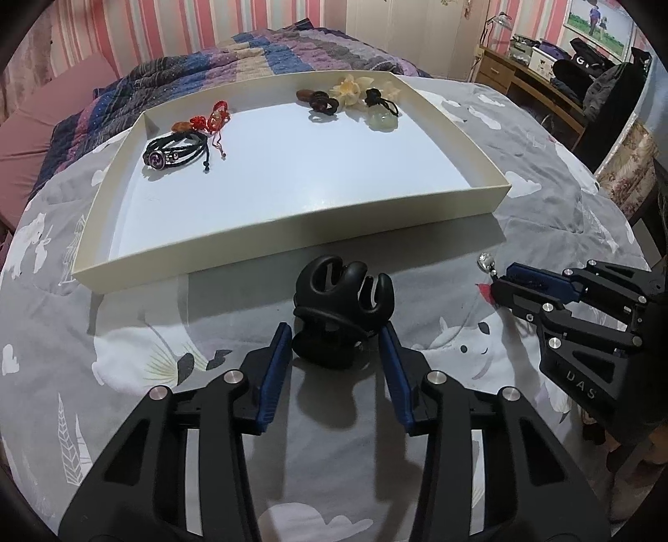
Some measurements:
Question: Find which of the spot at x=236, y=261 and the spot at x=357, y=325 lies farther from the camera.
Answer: the spot at x=236, y=261

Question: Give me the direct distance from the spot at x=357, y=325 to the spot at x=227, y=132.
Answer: 23.9 cm

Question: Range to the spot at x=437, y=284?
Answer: 15.3 cm

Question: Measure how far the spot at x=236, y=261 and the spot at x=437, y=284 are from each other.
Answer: 12.6 cm

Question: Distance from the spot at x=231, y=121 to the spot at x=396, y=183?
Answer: 19.6 cm

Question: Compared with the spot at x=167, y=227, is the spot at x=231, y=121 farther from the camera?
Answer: yes

